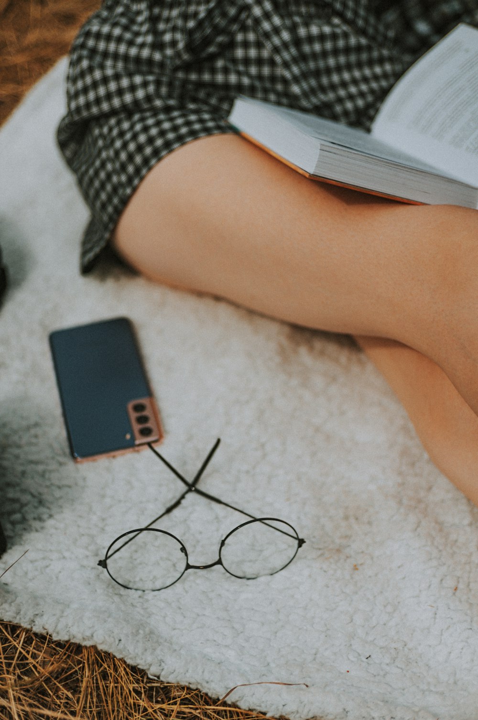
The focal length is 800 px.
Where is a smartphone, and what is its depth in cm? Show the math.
Pixel: (104, 389)
Opposite edges: (87, 325), (120, 453)
Apparent size = √((120 − 87)² + (453 − 325)²) = 132 px
True size ≈ 9.8 cm
Depth = focal length × true size ÷ apparent size = 800 × 9.8 ÷ 132 = 59.4 cm
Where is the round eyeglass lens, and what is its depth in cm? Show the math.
Pixel: (146, 559)
Opposite edges: (106, 561), (186, 558)
Apparent size = √((186 − 106)² + (561 − 558)²) = 80 px
True size ≈ 5.3 cm
Depth = focal length × true size ÷ apparent size = 800 × 5.3 ÷ 80 = 53.0 cm
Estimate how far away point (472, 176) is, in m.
0.519
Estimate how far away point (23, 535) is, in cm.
53.4
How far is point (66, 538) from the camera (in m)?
0.535
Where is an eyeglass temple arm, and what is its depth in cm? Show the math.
Pixel: (202, 492)
Opposite edges: (149, 446), (304, 541)
Apparent size = √((304 − 149)² + (541 − 446)²) = 182 px
True size ≈ 12.5 cm
Depth = focal length × true size ÷ apparent size = 800 × 12.5 ÷ 182 = 54.9 cm
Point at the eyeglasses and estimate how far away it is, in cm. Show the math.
Pixel: (171, 554)
Opposite edges: (98, 562), (302, 537)
Apparent size = √((302 − 98)² + (562 − 537)²) = 206 px
True size ≈ 13.7 cm
Depth = focal length × true size ÷ apparent size = 800 × 13.7 ÷ 206 = 53.2 cm
